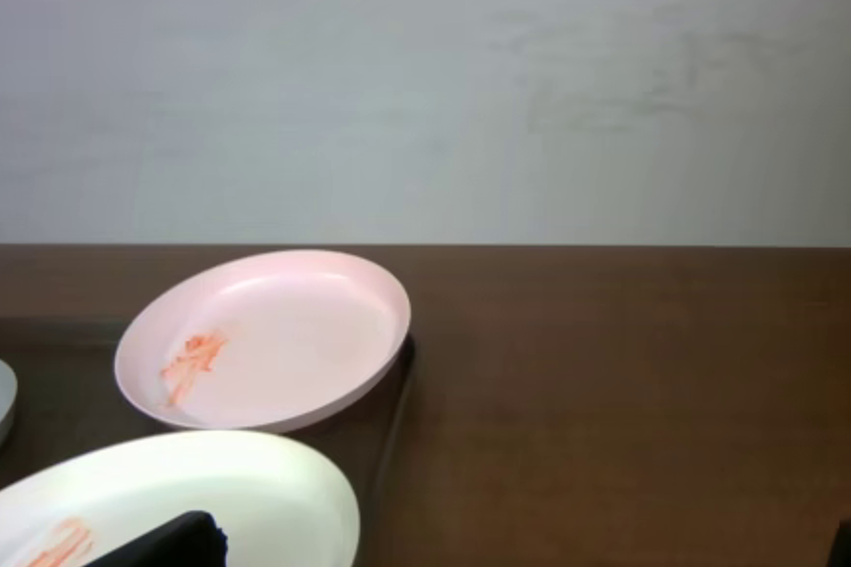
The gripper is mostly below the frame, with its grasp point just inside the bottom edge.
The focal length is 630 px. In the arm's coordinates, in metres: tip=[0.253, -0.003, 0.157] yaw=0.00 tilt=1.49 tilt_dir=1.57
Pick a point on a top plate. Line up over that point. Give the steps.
Top plate: at (265, 340)
Where the gripper would land: below the image
Offset right in the image ≈ -0.189 m
Offset up in the image ≈ 0.321 m
Image right, in the arm's axes = (cos(yaw), sin(yaw)) = (cos(0.00), sin(0.00)) = (1.000, 0.000)
Image up, in the arm's axes = (-sin(yaw), cos(yaw)) = (0.000, 1.000)
Move = offset right * image right + offset up * image up = -0.189 * (1.000, 0.000) + 0.321 * (0.000, 1.000) = (-0.189, 0.321) m
New position = tip + move = (0.253, -0.003) + (-0.189, 0.321) = (0.064, 0.318) m
Length of the move = sqrt((-0.189)^2 + 0.321^2) = 0.373 m
Lined up before the move (within 0.02 m)? 0.373 >= 0.02, so no
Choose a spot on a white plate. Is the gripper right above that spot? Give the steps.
White plate: at (248, 476)
Where the gripper would land: below the image
Offset right in the image ≈ -0.147 m
Offset up in the image ≈ 0.181 m
Image right, in the arm's axes = (cos(yaw), sin(yaw)) = (cos(0.00), sin(0.00)) = (1.000, 0.000)
Image up, in the arm's axes = (-sin(yaw), cos(yaw)) = (0.000, 1.000)
Move = offset right * image right + offset up * image up = -0.147 * (1.000, 0.000) + 0.181 * (0.000, 1.000) = (-0.147, 0.181) m
New position = tip + move = (0.253, -0.003) + (-0.147, 0.181) = (0.106, 0.178) m
Length of the move = sqrt((-0.147)^2 + 0.181^2) = 0.233 m
Lined up (within 0.02 m)? 0.233 >= 0.02, so no
